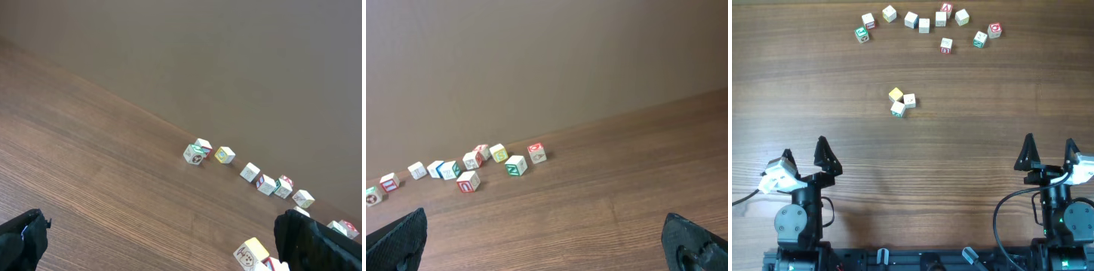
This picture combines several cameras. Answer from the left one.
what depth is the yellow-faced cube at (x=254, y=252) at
335 mm from the camera.
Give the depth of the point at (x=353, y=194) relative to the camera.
Around 669 mm.
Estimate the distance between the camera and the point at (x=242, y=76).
It's roughly 578 mm from the lens.
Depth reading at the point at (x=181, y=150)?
539 mm, roughly.
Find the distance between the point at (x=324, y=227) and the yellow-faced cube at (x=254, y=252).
About 294 mm.
